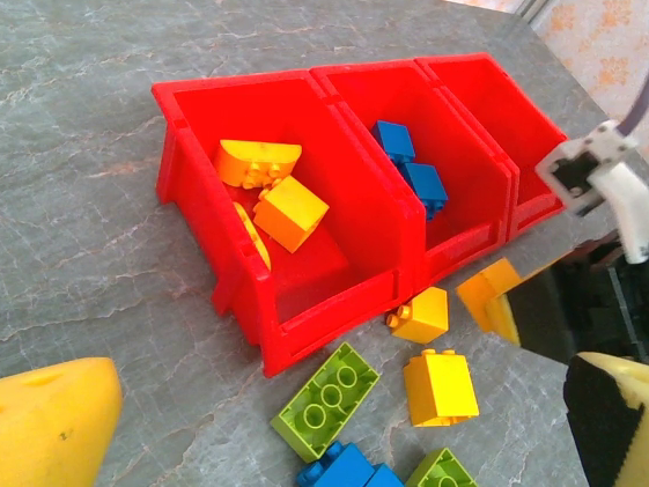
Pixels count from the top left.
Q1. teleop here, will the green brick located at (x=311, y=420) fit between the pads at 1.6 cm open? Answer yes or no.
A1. No.

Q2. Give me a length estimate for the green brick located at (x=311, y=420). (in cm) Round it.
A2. 7

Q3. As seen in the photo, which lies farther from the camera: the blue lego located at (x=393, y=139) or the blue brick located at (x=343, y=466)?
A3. blue lego

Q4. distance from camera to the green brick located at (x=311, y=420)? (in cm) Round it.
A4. 26

